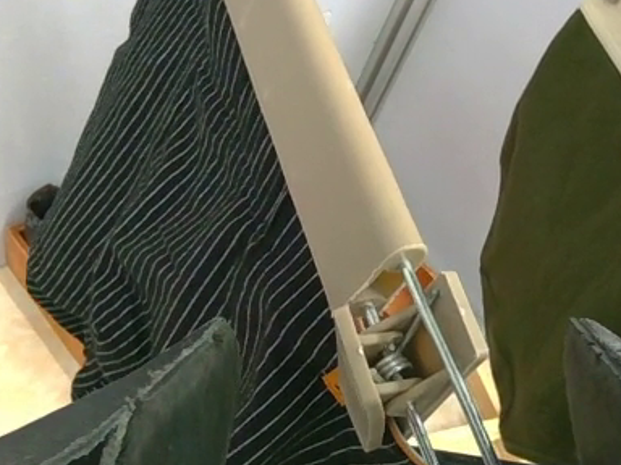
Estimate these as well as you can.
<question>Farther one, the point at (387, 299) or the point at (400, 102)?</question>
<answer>The point at (400, 102).</answer>
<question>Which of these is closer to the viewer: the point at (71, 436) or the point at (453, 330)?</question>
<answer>The point at (71, 436).</answer>
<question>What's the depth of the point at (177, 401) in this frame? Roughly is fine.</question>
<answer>Around 109 mm.</answer>
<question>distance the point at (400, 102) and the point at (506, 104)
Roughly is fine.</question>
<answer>Around 150 mm.</answer>
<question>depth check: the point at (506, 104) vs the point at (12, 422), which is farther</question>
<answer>The point at (506, 104).</answer>
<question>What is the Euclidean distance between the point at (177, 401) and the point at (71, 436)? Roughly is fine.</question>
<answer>Around 23 mm.</answer>
